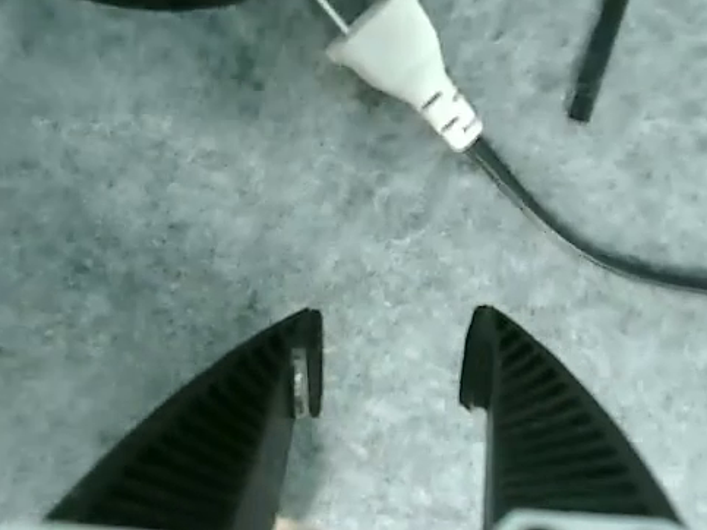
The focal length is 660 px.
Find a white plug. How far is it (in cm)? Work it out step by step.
Position in the image: (390, 46)
Edges: (371, 83), (424, 11)
Apparent span = √((424 − 371)² + (83 − 11)²) = 89 px
Physical span ≈ 2.0 cm
Depth = focal length × physical span / apparent span = 660 × 2.0 / 89 = 14.8 cm
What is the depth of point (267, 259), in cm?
16.9
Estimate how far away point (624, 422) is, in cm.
18.8
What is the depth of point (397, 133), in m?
0.160
